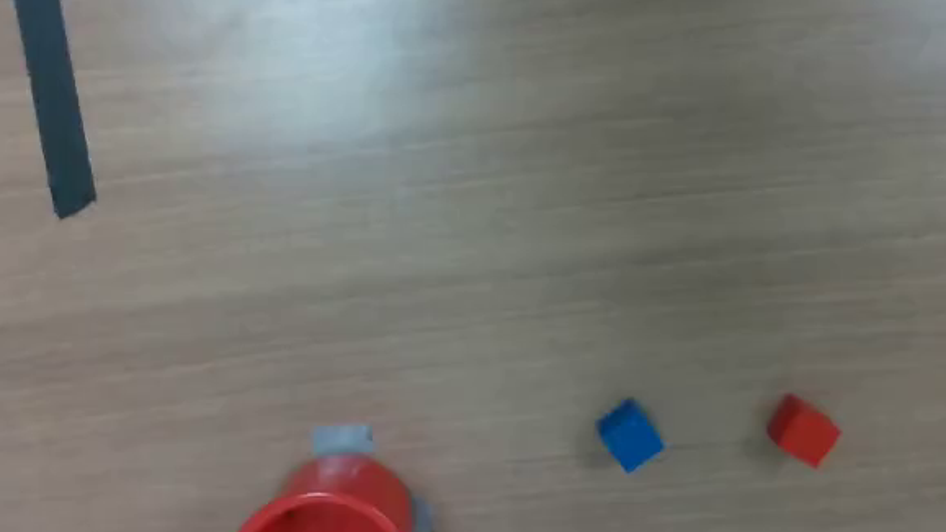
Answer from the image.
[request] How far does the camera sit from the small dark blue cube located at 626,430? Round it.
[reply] 54 cm
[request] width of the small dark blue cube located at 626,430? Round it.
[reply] 3 cm
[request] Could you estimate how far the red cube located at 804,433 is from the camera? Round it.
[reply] 54 cm
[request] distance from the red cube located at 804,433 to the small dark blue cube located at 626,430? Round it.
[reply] 10 cm
